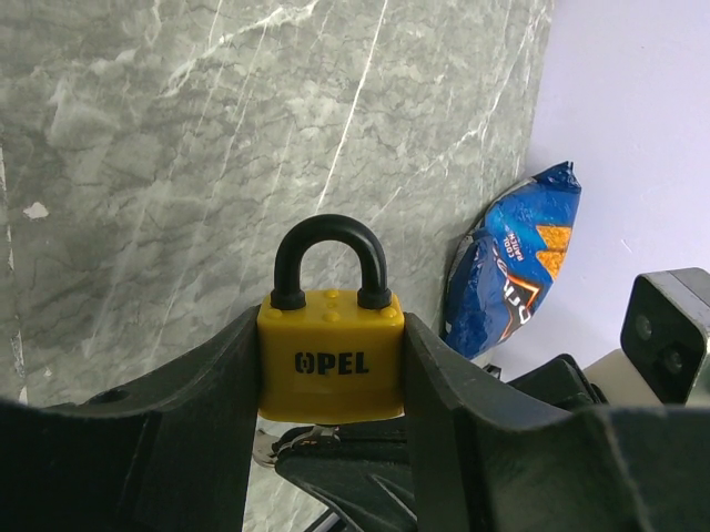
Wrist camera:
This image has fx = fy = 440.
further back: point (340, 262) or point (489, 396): Point (340, 262).
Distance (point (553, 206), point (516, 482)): 555 mm.
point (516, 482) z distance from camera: 50 mm.
